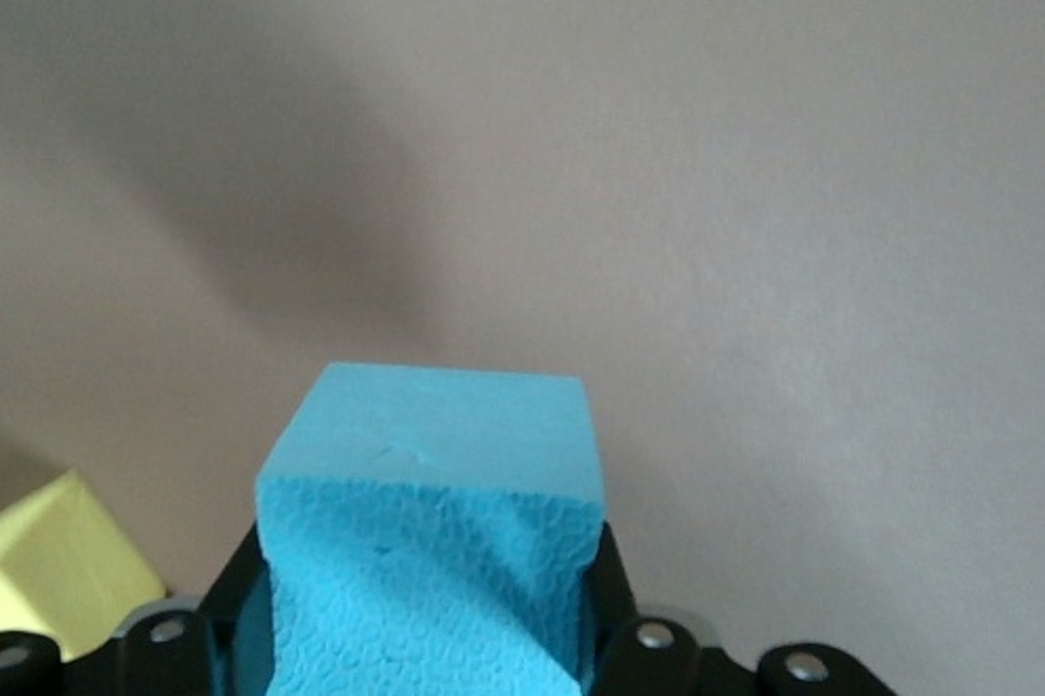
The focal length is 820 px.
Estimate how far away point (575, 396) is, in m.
0.18
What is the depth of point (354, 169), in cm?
28.9
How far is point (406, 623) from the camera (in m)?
0.13
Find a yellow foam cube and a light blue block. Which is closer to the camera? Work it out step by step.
Yellow foam cube: pixel (49, 564), depth ≈ 28.7 cm
Light blue block: pixel (432, 499), depth ≈ 13.1 cm
Compare the depths: 13.1 < 28.7
Closer to the camera: light blue block
